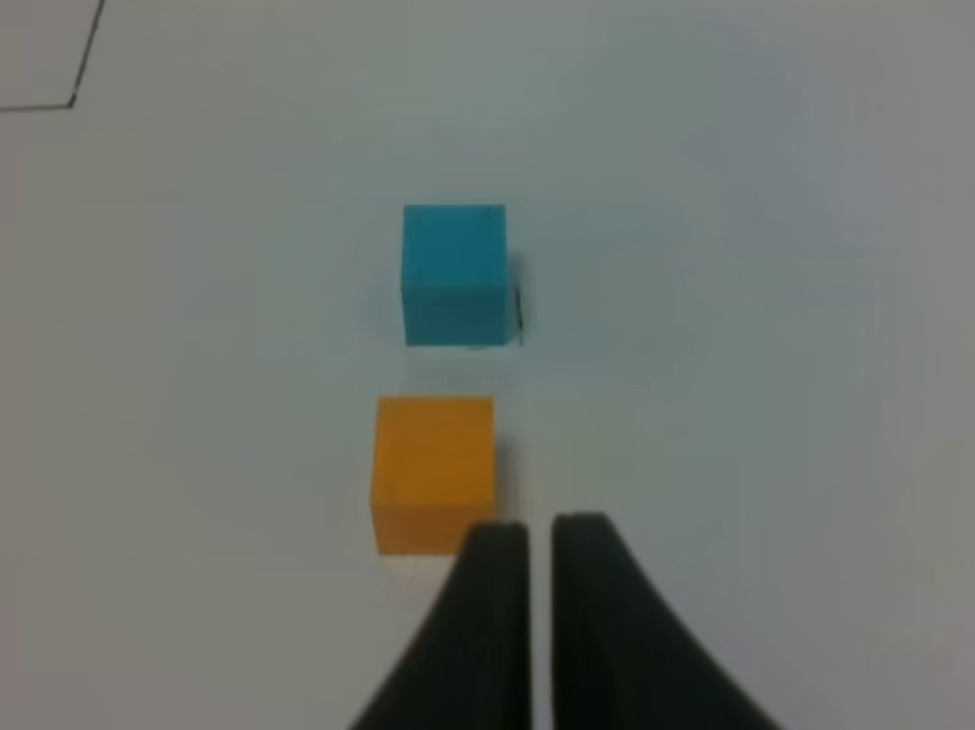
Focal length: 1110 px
1. To place the blue cube at [455, 265] at the orange cube at [435, 442], would a person move it down or up in the picture?
down
2. Say left or right: where is the orange cube at [435, 442] relative to the gripper in the picture?
left
